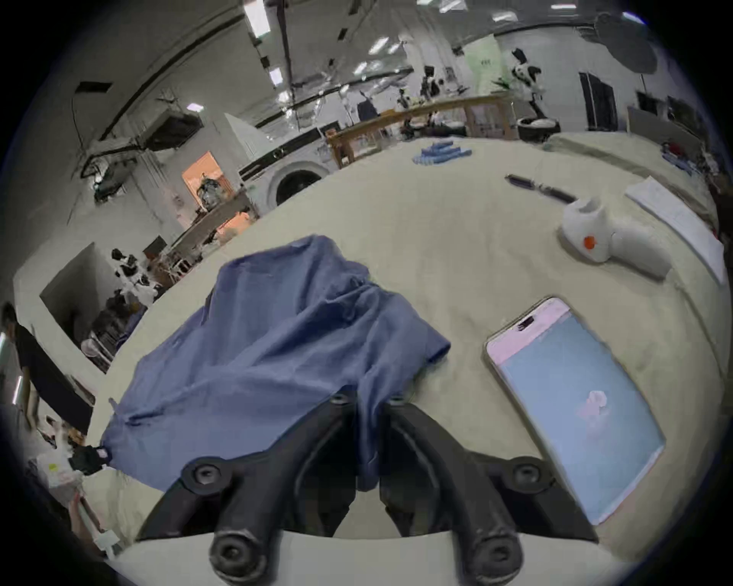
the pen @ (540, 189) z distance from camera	8.5 inches
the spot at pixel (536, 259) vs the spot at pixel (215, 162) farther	the spot at pixel (215, 162)
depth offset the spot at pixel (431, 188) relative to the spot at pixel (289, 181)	-35.7 inches
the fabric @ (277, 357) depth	5.8 inches
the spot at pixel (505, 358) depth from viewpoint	4.5 inches
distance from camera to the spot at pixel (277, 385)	5.0 inches
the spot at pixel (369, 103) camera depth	56.4 inches
